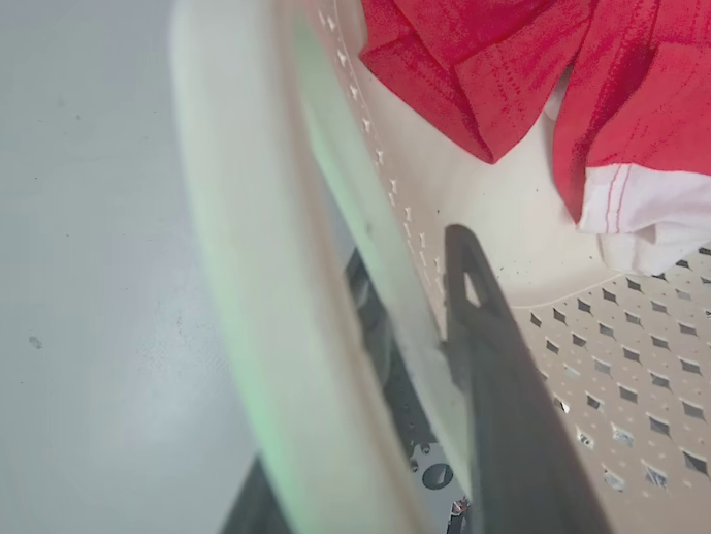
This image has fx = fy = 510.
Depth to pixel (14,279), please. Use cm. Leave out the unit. 53.3
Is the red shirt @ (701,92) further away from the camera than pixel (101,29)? No
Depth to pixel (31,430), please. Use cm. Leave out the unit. 48.5
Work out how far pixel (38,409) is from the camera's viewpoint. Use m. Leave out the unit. 0.479
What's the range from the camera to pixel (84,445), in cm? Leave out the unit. 48.4
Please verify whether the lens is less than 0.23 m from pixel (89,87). No
